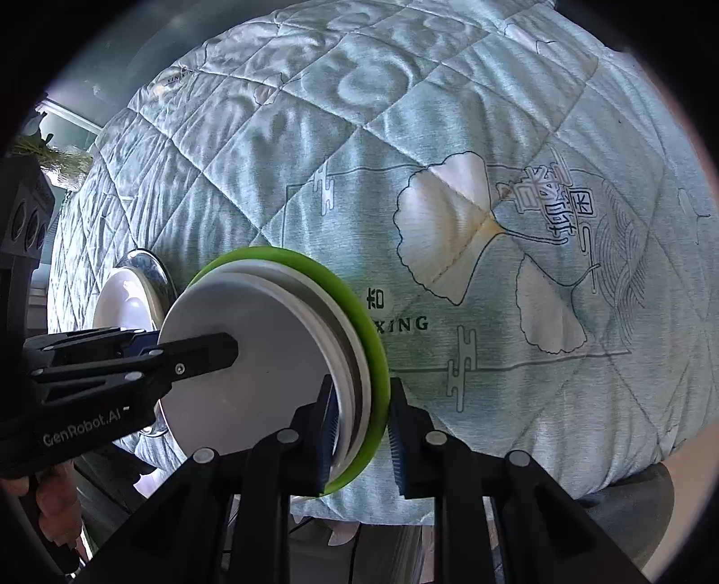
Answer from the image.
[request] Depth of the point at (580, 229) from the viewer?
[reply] Somewhere near 125 millimeters.
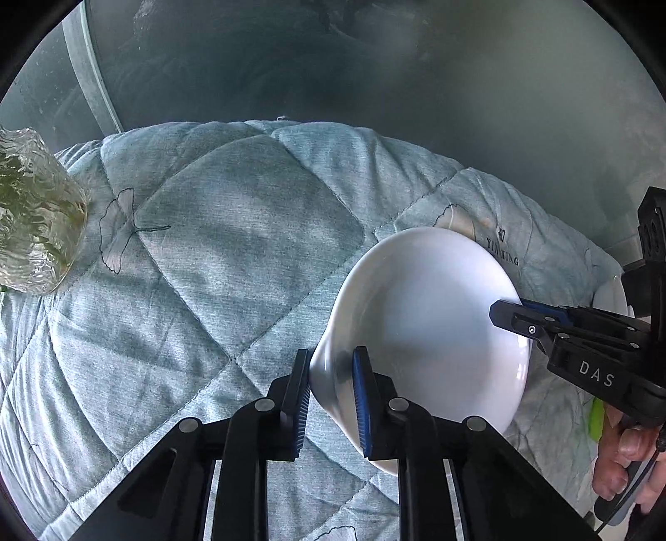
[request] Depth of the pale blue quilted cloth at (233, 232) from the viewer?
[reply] Somewhere near 106 millimeters.
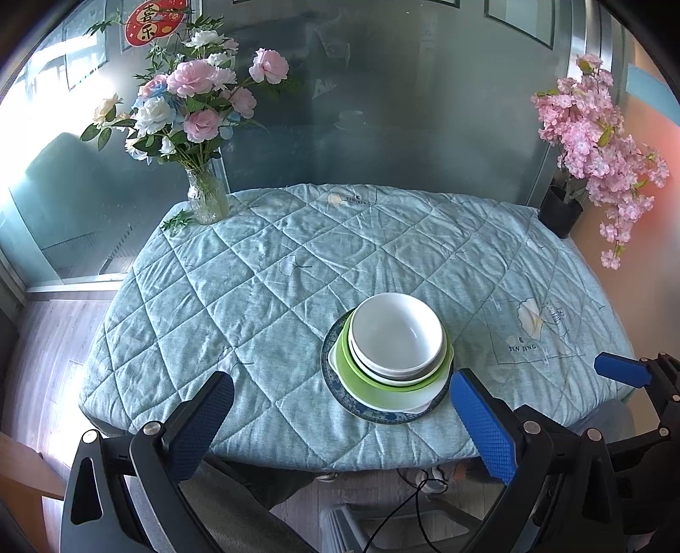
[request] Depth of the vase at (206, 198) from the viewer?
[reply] Somewhere near 504 millimeters.
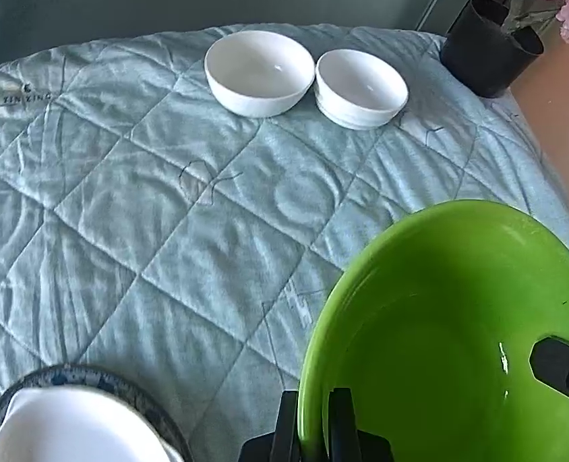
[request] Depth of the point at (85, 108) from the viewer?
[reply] Somewhere near 391 millimeters.
